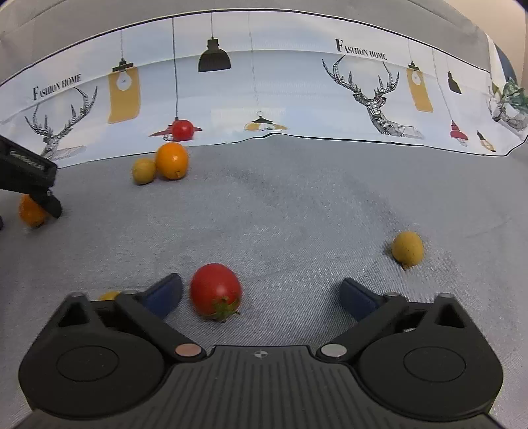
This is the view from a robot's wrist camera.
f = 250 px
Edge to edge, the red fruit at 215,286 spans 27 millimetres.
